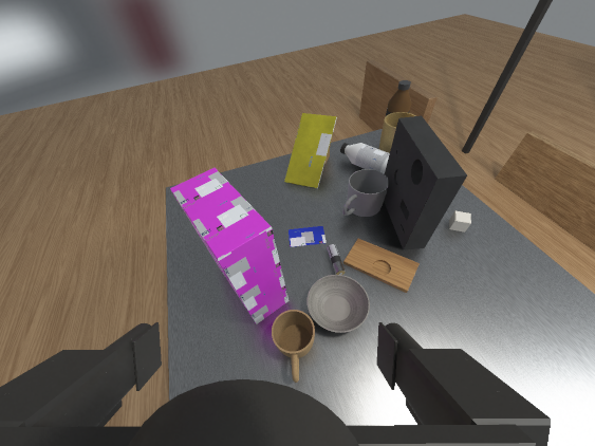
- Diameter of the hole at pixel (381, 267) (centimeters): 3.7
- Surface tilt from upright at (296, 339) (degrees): 90
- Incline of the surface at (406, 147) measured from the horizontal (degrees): 90
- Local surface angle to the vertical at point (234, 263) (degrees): 0
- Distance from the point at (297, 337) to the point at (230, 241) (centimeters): 24.0
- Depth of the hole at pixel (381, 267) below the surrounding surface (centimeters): 0.6
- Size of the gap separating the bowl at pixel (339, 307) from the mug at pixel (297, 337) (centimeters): 0.8
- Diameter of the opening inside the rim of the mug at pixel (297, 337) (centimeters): 6.5
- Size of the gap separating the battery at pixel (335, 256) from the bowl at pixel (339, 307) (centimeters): 2.0
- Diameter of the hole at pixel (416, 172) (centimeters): 4.6
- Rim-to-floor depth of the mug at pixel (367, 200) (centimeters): 7.2
